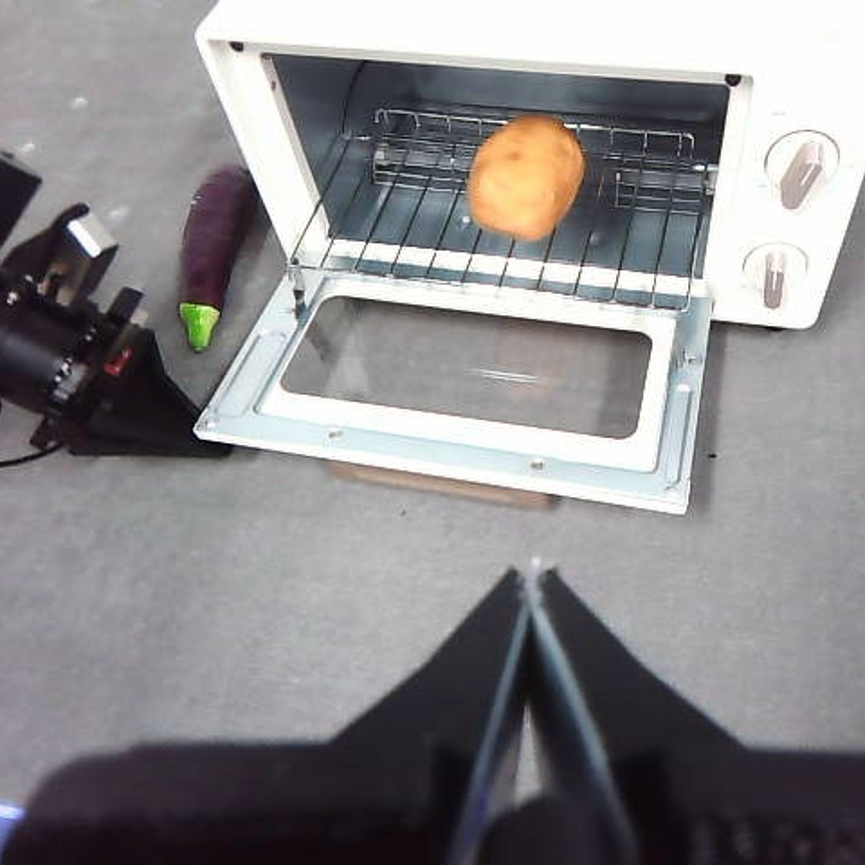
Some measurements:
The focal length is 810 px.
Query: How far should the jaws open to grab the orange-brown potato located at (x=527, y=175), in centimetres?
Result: 6.5 centimetres
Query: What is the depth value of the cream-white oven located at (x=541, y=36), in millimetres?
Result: 414 millimetres
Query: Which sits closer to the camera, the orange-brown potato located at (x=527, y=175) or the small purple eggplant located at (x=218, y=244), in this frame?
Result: The orange-brown potato
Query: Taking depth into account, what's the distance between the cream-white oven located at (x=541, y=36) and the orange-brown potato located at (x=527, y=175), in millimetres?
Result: 75 millimetres
